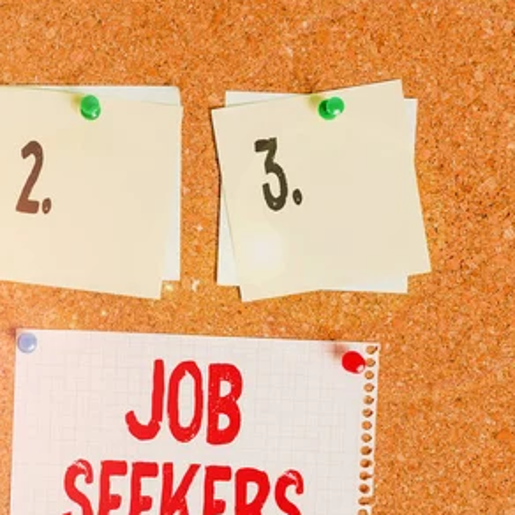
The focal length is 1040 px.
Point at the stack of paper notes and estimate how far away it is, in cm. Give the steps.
Position in the image: (318, 193)
Opposite edges: (212, 120), (429, 263)
Span in the image = √((429 − 212)² + (263 − 120)²) = 260 px
Real span ≈ 10.4 cm
Depth = focal length × real span / span in the image = 1040 × 10.4 / 260 = 41.6 cm
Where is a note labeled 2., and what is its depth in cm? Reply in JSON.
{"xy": [78, 191], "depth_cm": 41.5}
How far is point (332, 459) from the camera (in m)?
0.428
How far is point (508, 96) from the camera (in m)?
0.422
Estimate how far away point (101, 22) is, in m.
0.416
